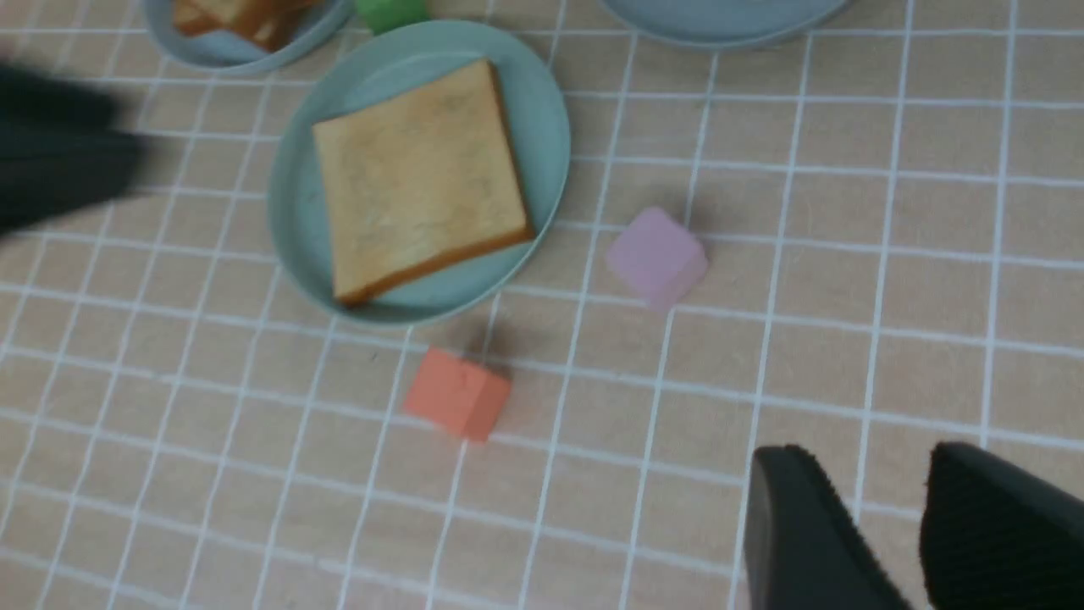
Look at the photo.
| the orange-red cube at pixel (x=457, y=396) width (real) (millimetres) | 46 |
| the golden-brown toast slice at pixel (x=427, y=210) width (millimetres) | 114 |
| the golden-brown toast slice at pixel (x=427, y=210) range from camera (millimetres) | 429 |
